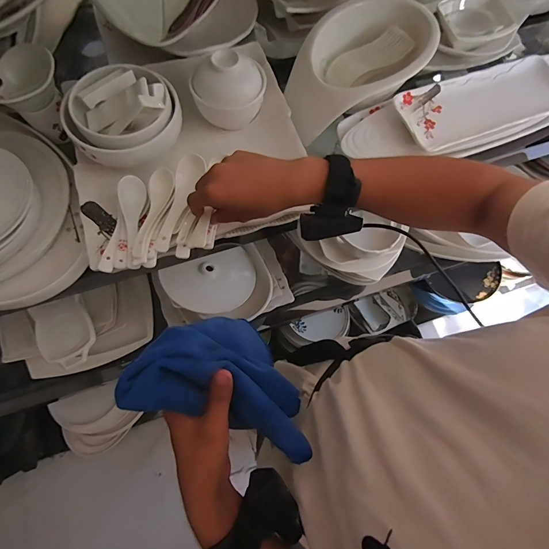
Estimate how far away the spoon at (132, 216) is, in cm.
44.0
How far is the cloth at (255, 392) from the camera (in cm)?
31.7
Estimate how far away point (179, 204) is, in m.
0.42
